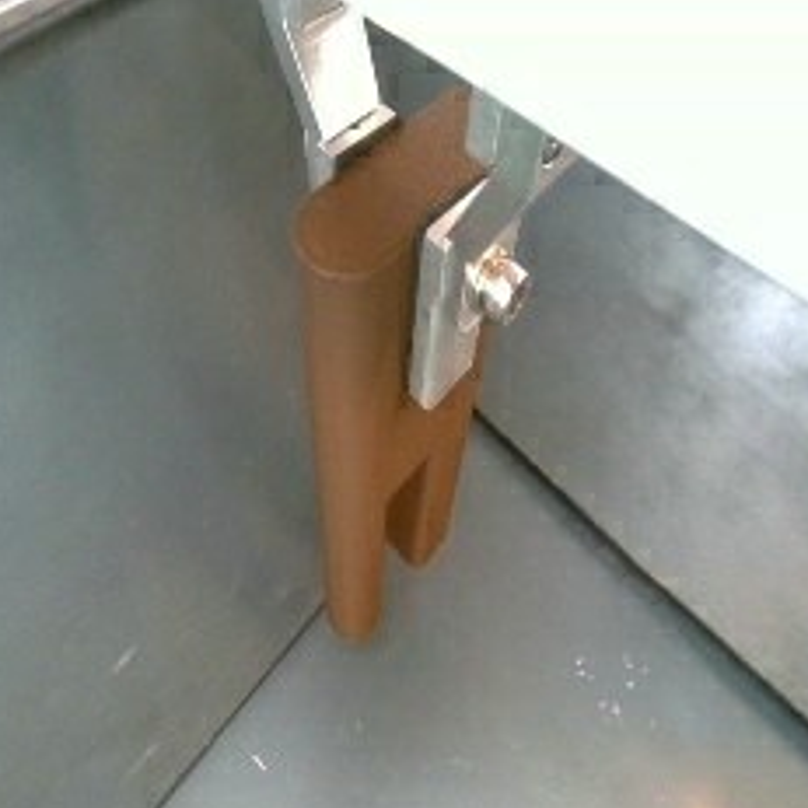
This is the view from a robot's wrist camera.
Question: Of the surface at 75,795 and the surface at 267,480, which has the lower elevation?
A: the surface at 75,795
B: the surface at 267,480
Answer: A: the surface at 75,795

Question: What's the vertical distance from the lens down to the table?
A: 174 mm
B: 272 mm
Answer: B: 272 mm

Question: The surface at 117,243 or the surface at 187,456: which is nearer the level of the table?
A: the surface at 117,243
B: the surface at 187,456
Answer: B: the surface at 187,456

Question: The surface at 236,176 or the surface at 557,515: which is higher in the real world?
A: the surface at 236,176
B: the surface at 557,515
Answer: A: the surface at 236,176

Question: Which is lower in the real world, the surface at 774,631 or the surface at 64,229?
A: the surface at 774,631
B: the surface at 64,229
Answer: A: the surface at 774,631

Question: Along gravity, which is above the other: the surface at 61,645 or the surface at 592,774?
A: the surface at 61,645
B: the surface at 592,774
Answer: A: the surface at 61,645

